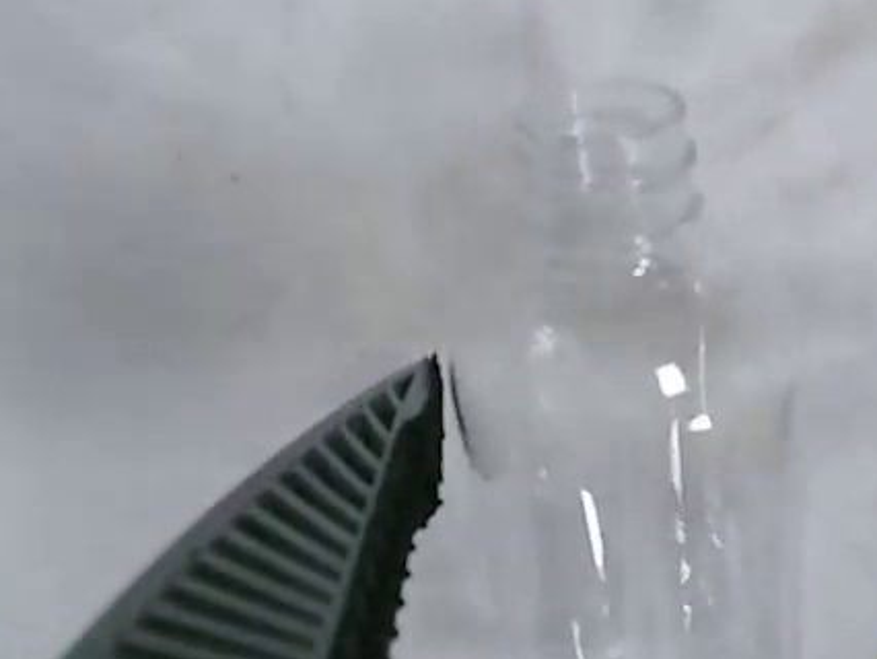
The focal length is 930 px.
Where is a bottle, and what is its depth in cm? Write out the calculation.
Pixel: (630, 489)
Endpoints: (465, 449), (735, 400)
Apparent size = √((735 − 465)² + (449 − 400)²) = 274 px
Physical size ≈ 4.3 cm
Depth = focal length × physical size / apparent size = 930 × 4.3 / 274 = 14.6 cm
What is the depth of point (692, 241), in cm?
13.0
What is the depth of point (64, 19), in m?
0.12
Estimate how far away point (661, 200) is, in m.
0.13
